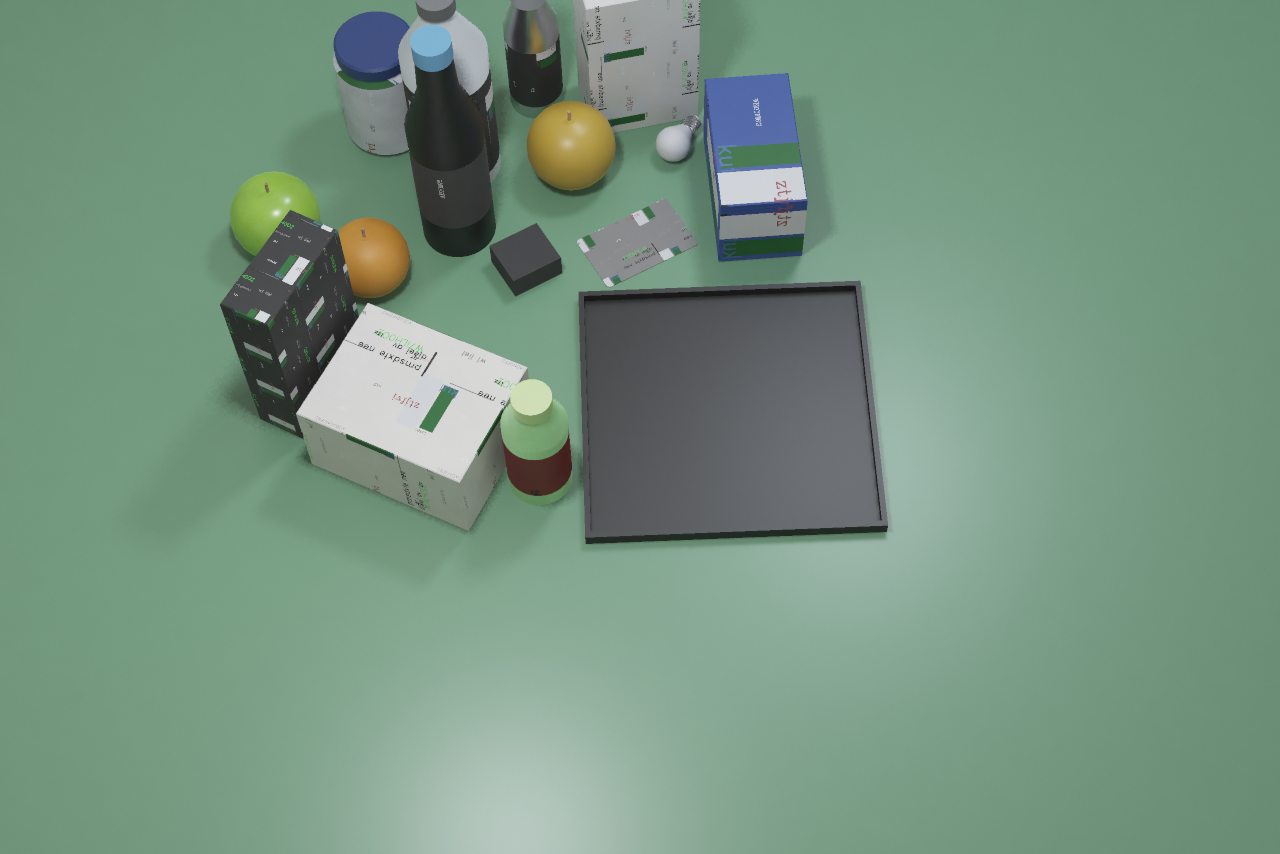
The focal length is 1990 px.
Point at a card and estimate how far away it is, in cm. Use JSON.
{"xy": [637, 242], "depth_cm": 162.9}
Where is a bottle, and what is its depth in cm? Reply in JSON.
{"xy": [536, 444], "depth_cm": 143.4}
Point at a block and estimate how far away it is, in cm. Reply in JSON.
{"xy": [526, 259], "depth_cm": 159.6}
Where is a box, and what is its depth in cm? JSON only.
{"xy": [290, 316], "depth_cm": 142.6}
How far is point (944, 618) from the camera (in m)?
1.458
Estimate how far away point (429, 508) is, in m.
1.496
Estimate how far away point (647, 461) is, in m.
1.524
